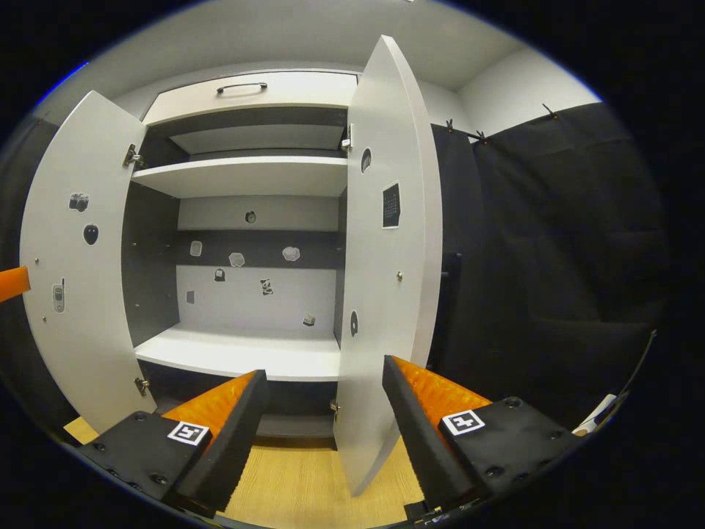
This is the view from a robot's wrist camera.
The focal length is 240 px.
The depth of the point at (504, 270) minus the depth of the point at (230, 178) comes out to 26 cm.
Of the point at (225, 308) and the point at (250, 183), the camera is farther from the point at (225, 308).
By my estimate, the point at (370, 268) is 16 cm from the camera.
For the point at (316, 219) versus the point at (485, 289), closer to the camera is the point at (316, 219).
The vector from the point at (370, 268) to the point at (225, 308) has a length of 31 cm.
